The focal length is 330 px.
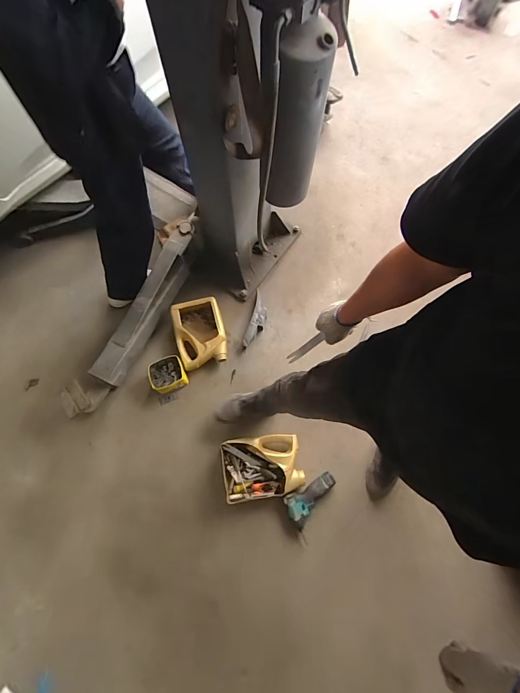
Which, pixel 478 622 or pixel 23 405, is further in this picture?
pixel 23 405

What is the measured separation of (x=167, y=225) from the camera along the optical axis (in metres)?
1.622

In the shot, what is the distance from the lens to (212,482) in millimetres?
1368

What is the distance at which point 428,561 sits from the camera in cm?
118.9

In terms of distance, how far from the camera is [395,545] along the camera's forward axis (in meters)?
1.218

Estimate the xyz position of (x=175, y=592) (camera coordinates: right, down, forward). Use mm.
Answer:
(-288, 829, 1199)

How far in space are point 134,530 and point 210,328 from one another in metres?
0.822

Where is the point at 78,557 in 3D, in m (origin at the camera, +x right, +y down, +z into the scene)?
(-0.637, 0.731, 1.216)

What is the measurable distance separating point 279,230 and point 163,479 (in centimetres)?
120.6

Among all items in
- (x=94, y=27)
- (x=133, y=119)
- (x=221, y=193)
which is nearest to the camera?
(x=94, y=27)

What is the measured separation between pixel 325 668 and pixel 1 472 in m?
1.330

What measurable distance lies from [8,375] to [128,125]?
3.905ft

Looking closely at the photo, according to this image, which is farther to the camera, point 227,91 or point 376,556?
point 376,556

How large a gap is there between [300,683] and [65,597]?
31.95 inches

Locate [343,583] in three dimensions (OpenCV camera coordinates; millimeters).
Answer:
(289, 808, 1218)

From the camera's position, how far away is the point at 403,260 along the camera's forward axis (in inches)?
17.17

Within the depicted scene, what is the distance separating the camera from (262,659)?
1.155m

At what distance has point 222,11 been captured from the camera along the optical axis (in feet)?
2.077

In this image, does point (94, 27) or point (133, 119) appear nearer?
point (94, 27)

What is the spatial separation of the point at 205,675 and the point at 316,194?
1.967 m

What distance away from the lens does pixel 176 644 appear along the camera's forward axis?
116.4 cm

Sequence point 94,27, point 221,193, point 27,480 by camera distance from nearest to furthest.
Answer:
point 94,27, point 221,193, point 27,480

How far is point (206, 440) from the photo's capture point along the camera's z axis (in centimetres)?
140.6
